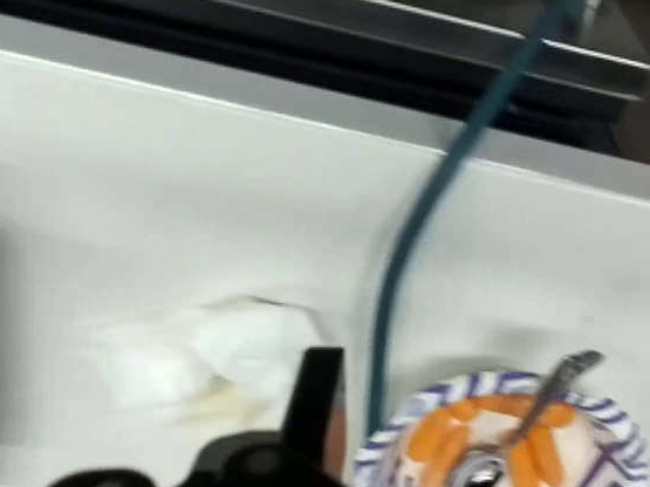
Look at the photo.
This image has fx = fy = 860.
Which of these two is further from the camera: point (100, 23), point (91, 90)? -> Comparing point (91, 90) and point (100, 23), the more distant object is point (100, 23).
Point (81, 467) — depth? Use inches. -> The depth at point (81, 467) is 19.1 inches.
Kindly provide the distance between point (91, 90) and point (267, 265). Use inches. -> Measured point to point, point (91, 90) and point (267, 265) are 4.2 inches apart.
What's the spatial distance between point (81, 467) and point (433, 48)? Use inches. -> The estimated distance from point (433, 48) to point (81, 467) is 11.6 inches.
